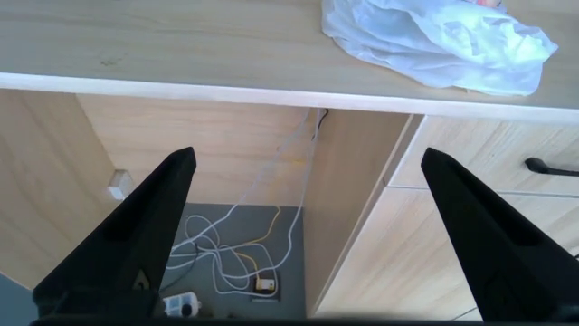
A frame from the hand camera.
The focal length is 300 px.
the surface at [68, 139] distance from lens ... 31.7 in
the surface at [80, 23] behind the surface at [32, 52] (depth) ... 1.9 in
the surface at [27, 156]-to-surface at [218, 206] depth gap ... 20.5 in
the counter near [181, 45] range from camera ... 13.2 in
